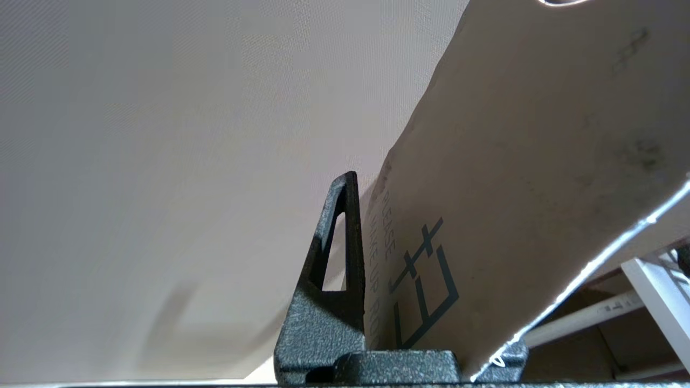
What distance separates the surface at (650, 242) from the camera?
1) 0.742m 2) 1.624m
1) 0.742m
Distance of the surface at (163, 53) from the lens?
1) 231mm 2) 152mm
1) 231mm
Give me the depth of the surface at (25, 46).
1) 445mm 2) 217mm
2) 217mm
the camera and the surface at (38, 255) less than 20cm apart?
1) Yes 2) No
2) No
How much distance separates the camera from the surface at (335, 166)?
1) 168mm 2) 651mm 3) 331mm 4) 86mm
3) 331mm
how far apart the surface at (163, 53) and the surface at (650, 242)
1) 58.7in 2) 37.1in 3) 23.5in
2) 37.1in
